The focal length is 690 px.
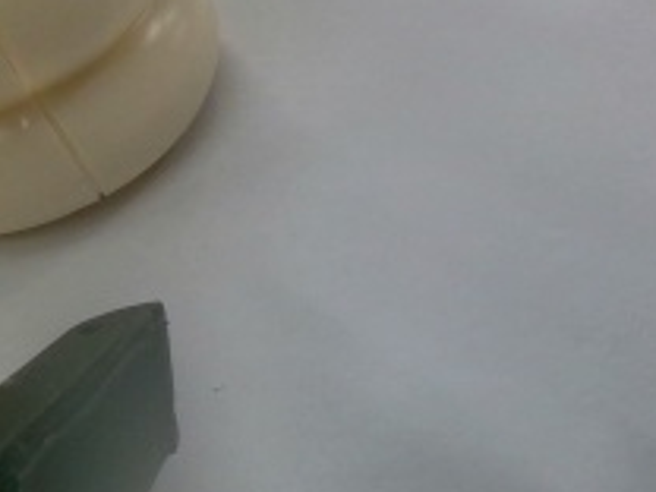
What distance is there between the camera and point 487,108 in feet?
0.558

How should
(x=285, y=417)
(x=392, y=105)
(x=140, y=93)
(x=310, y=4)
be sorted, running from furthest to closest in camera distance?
(x=310, y=4) > (x=392, y=105) > (x=140, y=93) > (x=285, y=417)

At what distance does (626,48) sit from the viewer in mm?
174

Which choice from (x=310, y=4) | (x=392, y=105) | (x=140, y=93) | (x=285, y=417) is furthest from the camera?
(x=310, y=4)

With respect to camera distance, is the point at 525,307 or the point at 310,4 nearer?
the point at 525,307

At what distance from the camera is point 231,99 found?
0.616 ft

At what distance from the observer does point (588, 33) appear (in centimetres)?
18.0

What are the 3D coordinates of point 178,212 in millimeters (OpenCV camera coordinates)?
(-34, -7, 166)

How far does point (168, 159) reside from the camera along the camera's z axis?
17.7cm

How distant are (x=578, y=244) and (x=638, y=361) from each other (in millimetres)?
29

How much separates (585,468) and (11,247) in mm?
134

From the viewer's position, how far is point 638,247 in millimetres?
139

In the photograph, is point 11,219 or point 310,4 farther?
point 310,4

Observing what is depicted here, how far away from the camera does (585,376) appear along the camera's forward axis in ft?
0.408

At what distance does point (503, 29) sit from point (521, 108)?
3.2cm

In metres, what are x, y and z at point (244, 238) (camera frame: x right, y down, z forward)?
(-0.018, -0.002, 0.158)

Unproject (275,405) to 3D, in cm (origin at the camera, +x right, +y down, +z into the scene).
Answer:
(-1.0, 3.1, 13.2)

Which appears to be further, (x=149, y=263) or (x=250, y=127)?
(x=250, y=127)

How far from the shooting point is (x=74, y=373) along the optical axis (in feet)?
0.255

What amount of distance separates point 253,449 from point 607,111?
0.373ft

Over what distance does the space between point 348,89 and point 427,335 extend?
0.077 meters

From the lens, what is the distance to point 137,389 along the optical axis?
0.087m

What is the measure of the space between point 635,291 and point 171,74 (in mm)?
111
